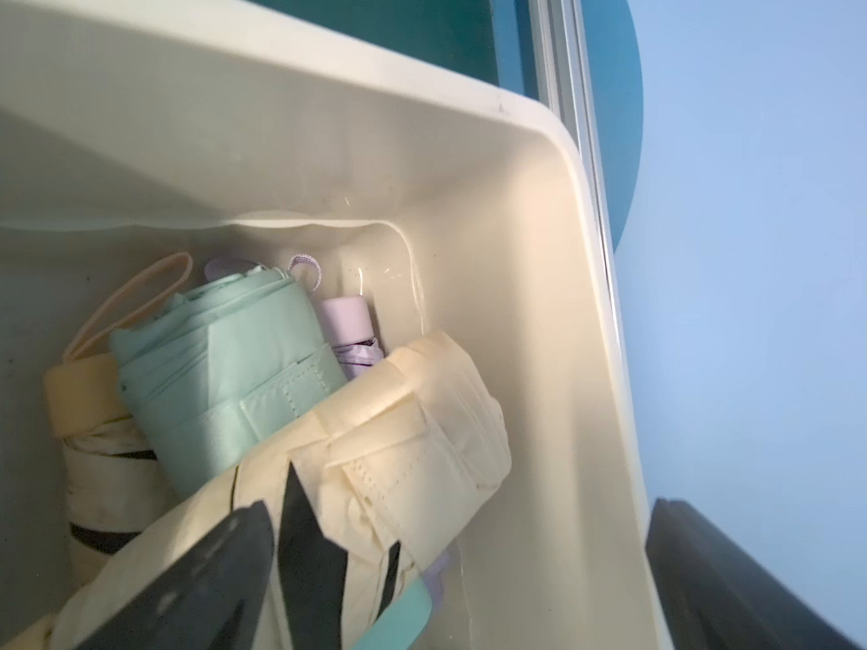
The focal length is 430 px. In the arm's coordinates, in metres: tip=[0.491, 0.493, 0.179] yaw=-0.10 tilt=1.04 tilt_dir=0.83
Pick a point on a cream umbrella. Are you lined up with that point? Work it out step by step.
Cream umbrella: pixel (405, 434)
Spot straight below the gripper: (378, 521)
Gap right in the image: about 0.007 m
Gap up in the image: about 0.021 m
Image right, in the arm's axes = (cos(yaw), sin(yaw)) = (cos(-0.10), sin(-0.10)) = (0.995, -0.100)
Image up, in the arm's axes = (-sin(yaw), cos(yaw)) = (0.100, 0.995)
Move = gap right * image right + gap up * image up = 0.007 * (0.995, -0.100) + 0.021 * (0.100, 0.995) = (0.009, 0.020) m
Goal = tip + move = (0.491, 0.493) + (0.009, 0.020) = (0.500, 0.513) m
Length of the move = sqrt(0.009^2 + 0.020^2) = 0.022 m
Lined up (within 0.02 m)? 0.022 >= 0.02, so no
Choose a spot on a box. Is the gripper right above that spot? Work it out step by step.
Box: pixel (506, 227)
Spot straight below the gripper: (378, 521)
Gap right in the image: about 0.062 m
Gap up in the image: about 0.102 m
Image right, in the arm's axes = (cos(yaw), sin(yaw)) = (cos(-0.10), sin(-0.10)) = (0.995, -0.100)
Image up, in the arm's axes = (-sin(yaw), cos(yaw)) = (0.100, 0.995)
Move = gap right * image right + gap up * image up = 0.062 * (0.995, -0.100) + 0.102 * (0.100, 0.995) = (0.072, 0.095) m
Goal = tip + move = (0.491, 0.493) + (0.072, 0.095) = (0.563, 0.588) m
Length of the move = sqrt(0.072^2 + 0.095^2) = 0.119 m
Lined up (within 0.02 m)? 0.119 >= 0.02, so no
